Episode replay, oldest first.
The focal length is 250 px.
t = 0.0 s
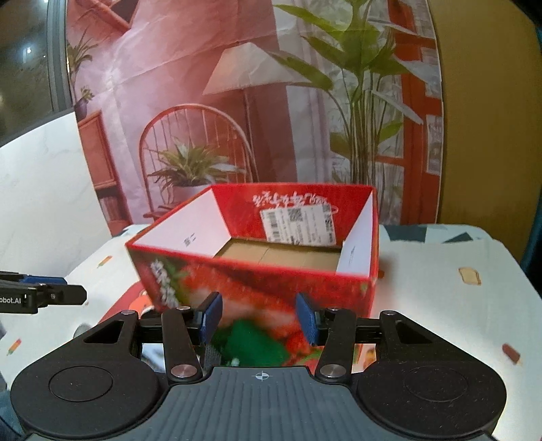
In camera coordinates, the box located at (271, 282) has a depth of 23.1 centimetres.
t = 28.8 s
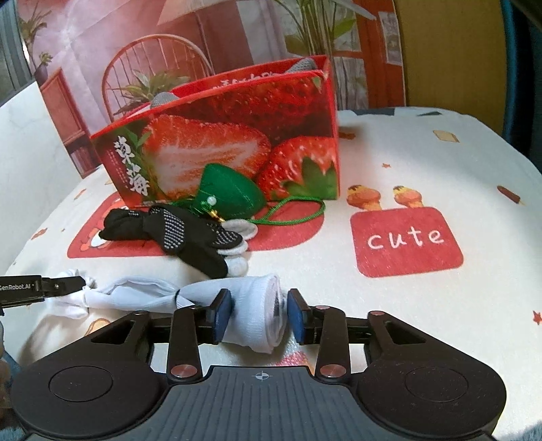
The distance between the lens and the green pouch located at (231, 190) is 24.6 centimetres.
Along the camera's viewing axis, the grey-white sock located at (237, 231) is 24.0 centimetres out.
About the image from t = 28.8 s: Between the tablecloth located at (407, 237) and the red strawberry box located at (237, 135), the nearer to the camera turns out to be the tablecloth.
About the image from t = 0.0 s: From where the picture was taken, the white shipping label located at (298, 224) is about 44.9 centimetres away.
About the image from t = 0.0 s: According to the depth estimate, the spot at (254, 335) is 26.2 centimetres from the camera.
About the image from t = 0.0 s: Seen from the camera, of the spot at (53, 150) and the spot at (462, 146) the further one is the spot at (53, 150).
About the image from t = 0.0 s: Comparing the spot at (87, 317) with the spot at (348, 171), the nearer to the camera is the spot at (87, 317).
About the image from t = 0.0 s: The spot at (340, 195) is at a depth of 39.2 centimetres.
